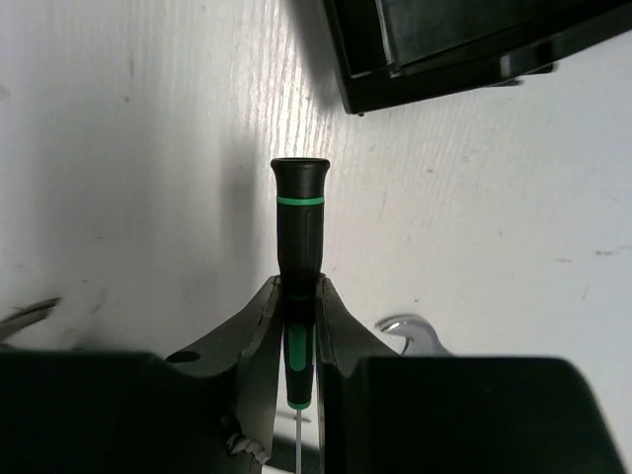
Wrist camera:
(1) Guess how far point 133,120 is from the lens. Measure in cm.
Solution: 17.6
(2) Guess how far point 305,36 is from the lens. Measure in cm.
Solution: 18.2
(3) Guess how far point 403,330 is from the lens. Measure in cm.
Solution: 25.1
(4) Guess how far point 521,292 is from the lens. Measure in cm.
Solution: 26.8
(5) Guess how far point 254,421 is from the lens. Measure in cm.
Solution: 7.6
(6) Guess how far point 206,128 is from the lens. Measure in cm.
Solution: 18.4
